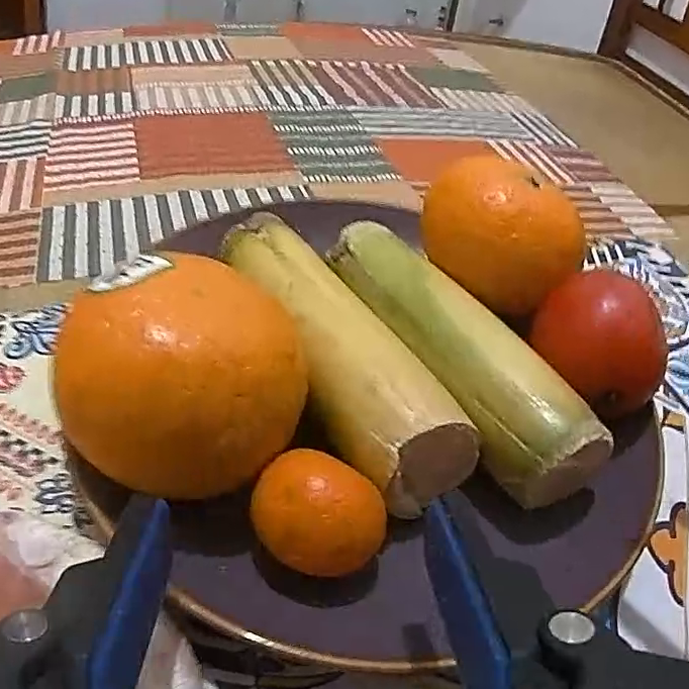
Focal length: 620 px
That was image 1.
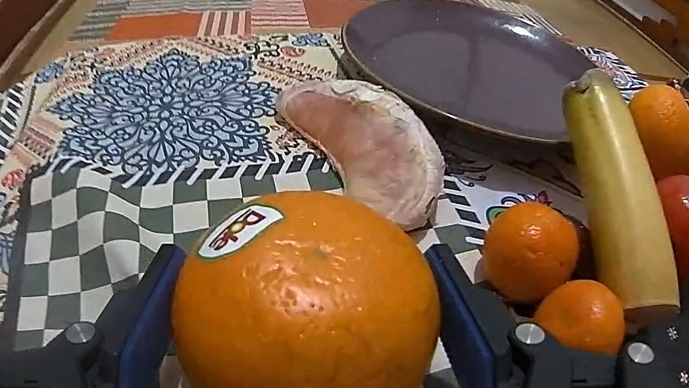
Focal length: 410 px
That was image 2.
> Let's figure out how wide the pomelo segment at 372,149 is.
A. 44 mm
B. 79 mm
A.
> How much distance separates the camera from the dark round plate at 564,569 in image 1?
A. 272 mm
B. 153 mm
B.
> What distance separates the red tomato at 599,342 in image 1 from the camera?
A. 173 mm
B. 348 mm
A.
